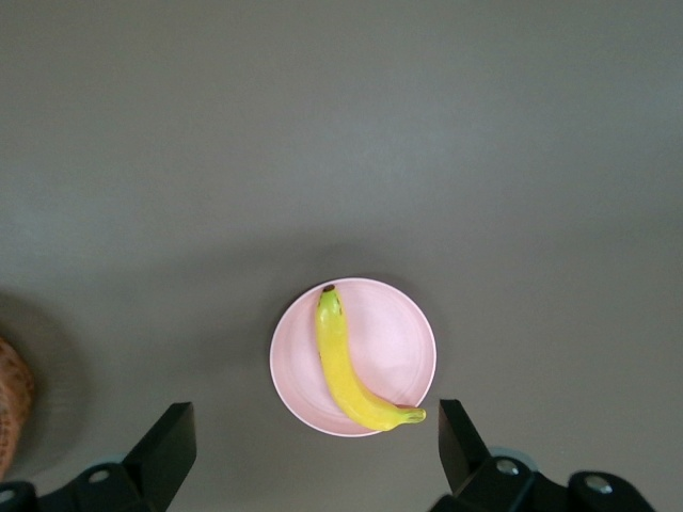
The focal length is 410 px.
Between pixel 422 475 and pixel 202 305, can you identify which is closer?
pixel 202 305

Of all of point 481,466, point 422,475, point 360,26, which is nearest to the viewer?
point 481,466

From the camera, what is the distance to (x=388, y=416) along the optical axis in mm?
483

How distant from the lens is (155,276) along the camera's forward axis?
490 millimetres

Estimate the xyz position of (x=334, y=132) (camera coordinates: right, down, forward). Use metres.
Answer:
(-0.011, -0.143, 0.473)

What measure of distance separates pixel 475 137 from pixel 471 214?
0.09 metres

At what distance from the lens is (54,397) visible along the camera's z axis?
50.6 centimetres

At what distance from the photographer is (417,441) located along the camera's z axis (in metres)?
0.53

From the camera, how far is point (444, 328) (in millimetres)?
511

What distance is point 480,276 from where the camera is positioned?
0.50m

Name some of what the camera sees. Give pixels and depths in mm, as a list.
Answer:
- pink plate [301,373]: 504 mm

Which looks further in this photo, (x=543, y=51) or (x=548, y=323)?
(x=548, y=323)

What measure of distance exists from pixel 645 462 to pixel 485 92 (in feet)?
1.73

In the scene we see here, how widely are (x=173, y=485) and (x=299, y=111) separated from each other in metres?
0.41

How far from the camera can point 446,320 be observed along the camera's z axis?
1.671 feet

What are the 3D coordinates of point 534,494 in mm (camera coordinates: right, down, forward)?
(45, 56, 97)

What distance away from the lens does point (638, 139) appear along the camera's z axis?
1.594ft

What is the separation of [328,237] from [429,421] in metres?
0.27
